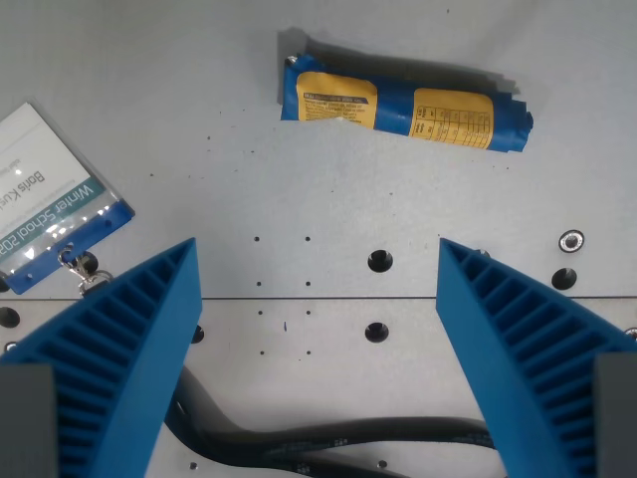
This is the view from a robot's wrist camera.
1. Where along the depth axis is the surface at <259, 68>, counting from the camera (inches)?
The camera is 15.0 inches from the surface at <259, 68>.
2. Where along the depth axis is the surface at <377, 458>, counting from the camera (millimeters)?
Close to 522 millimeters.
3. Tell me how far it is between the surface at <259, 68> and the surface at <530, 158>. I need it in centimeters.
Close to 19.0 centimeters.
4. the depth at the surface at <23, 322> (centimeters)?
I'd say 46.0 centimeters.
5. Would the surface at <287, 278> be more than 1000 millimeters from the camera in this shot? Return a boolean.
false
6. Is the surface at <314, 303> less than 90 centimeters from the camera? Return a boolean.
true
